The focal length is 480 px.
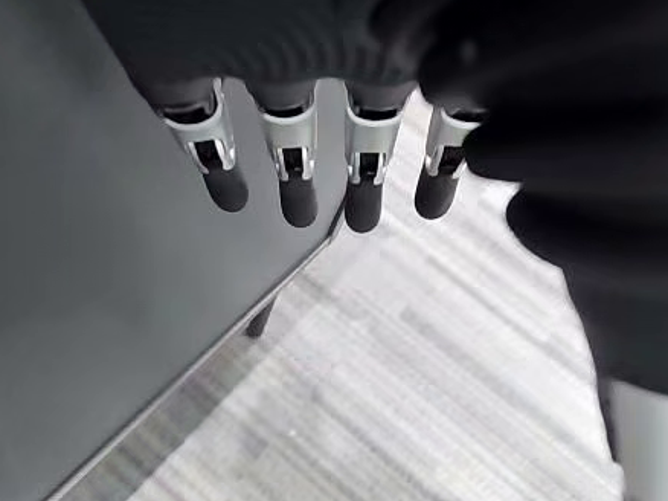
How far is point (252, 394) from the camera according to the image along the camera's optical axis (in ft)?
2.16

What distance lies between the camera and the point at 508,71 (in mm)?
60

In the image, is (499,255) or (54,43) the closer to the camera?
(54,43)

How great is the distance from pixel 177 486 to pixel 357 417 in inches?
10.03

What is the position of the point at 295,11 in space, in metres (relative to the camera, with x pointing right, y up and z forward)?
(-0.005, 0.034, 0.072)

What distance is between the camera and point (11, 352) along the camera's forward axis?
0.23m

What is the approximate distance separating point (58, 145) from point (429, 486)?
0.64m

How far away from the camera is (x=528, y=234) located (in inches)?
3.03

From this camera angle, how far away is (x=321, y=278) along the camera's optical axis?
0.78 meters

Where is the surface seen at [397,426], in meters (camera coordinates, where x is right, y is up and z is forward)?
(0.093, -0.260, 0.682)

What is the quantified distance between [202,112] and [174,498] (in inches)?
23.52

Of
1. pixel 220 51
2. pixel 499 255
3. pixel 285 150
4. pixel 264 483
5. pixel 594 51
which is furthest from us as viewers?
pixel 499 255

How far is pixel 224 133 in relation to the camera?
131 mm

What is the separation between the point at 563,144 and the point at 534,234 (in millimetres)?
18

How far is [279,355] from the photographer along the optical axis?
697 millimetres

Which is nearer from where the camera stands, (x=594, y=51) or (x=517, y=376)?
(x=594, y=51)

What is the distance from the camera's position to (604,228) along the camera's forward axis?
0.06m
